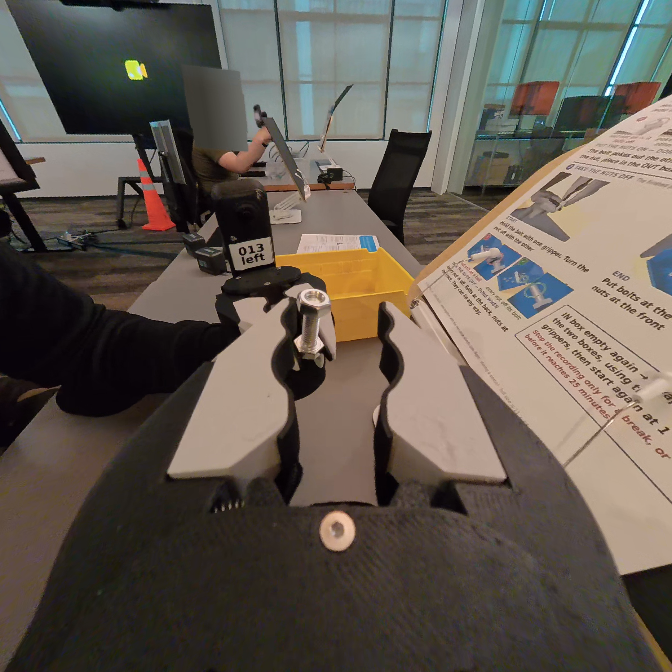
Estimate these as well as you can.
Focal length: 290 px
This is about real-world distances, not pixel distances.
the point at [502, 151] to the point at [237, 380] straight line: 224 inches
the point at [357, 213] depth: 53 inches
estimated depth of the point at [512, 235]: 11 inches
